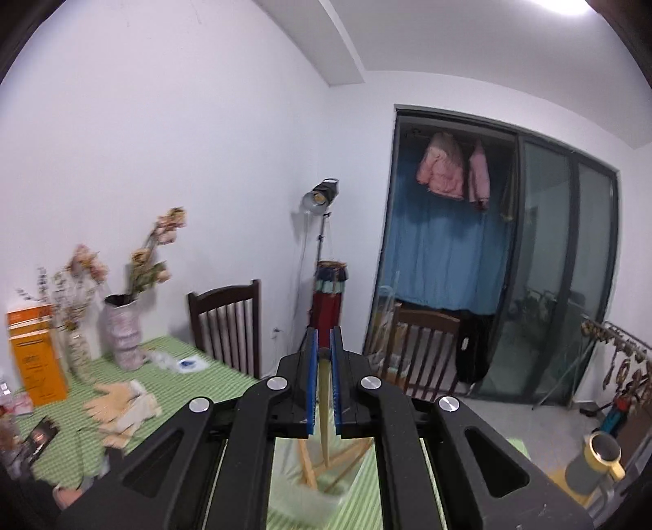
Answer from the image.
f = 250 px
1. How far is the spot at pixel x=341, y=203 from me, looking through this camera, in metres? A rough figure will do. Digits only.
1.82
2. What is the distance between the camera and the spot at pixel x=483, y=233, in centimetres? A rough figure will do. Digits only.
250
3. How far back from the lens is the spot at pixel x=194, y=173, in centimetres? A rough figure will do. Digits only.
89
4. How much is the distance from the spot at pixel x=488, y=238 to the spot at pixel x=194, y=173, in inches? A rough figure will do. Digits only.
115
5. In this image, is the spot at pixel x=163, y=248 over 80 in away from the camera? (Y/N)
N
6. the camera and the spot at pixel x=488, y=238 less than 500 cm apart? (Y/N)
Y
